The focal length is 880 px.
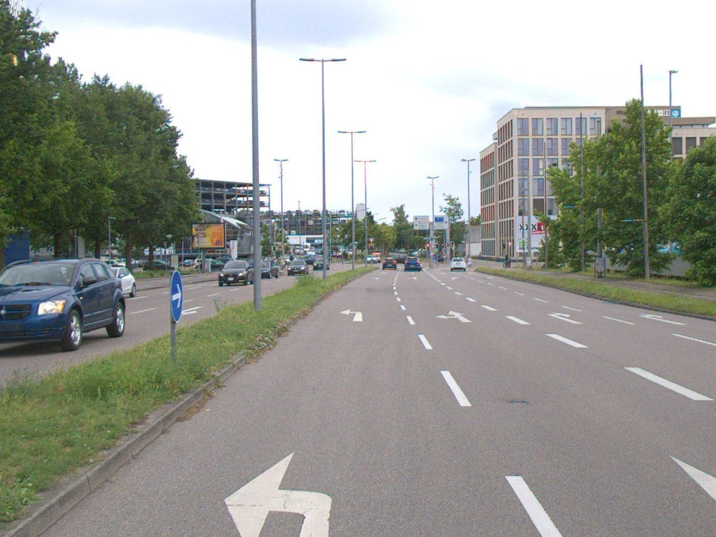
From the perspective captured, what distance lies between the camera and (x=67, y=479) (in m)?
5.65

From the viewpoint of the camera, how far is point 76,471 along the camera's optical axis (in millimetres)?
5827

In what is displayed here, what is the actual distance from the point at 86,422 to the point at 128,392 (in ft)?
4.48

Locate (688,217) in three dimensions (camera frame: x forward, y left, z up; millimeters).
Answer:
(39409, -15124, 2222)

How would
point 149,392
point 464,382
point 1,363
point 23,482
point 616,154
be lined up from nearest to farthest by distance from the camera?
1. point 23,482
2. point 149,392
3. point 464,382
4. point 1,363
5. point 616,154

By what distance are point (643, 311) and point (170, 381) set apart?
824 inches

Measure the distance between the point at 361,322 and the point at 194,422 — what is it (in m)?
13.6

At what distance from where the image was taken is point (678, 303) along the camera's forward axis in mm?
27708

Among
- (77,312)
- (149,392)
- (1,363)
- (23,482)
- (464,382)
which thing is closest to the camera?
(23,482)

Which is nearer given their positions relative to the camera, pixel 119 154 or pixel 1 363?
pixel 1 363

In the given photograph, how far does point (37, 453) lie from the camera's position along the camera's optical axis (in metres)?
6.27

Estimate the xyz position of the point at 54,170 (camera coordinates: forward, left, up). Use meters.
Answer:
(58.29, 19.69, 6.09)

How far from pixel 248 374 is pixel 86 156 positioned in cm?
5545

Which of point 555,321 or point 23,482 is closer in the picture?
point 23,482

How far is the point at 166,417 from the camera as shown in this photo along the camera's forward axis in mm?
7881

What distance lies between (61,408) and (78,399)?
0.92 feet

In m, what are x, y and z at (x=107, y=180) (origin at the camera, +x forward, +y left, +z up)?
(63.13, 17.60, 5.90)

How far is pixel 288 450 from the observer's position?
7051 millimetres

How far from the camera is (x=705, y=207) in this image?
1518 inches

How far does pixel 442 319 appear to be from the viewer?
22735mm

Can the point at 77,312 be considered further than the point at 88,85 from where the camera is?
No

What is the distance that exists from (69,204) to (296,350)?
5577cm

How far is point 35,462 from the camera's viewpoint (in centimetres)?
602
